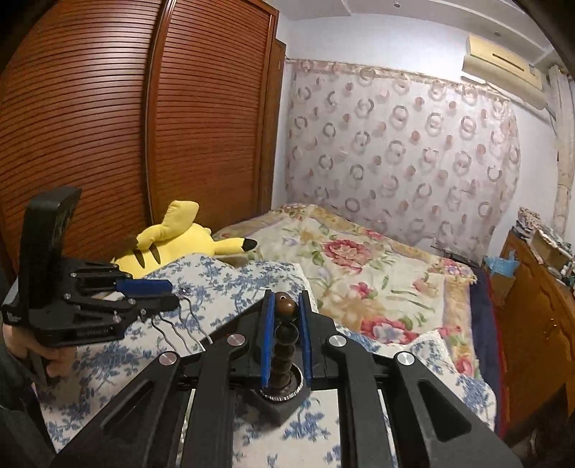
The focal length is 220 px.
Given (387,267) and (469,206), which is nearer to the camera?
(387,267)

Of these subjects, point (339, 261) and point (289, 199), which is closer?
point (339, 261)

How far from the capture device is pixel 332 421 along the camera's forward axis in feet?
0.634

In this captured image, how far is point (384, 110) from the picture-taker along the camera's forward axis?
1553 millimetres

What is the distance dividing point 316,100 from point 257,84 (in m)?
1.028

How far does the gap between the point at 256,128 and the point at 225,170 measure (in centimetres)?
34.0

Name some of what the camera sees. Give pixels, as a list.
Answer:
- wooden bead bracelet [285, 324]

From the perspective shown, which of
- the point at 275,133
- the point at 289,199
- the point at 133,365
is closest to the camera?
the point at 133,365

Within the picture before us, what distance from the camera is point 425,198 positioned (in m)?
1.643

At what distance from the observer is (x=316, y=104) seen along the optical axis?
185.0 cm

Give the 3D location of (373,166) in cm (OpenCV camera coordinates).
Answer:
(78.5, -68.4, 180.8)

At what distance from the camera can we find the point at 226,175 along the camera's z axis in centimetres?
113.5

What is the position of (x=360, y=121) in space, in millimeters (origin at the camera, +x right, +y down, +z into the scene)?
(667, -1094, 1709)

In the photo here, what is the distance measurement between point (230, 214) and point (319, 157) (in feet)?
4.010

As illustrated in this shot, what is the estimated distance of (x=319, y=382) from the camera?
6.6cm

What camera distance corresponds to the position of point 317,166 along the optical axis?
209.9 cm

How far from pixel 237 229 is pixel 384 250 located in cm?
81.3

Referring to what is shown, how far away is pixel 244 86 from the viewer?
38.27 inches
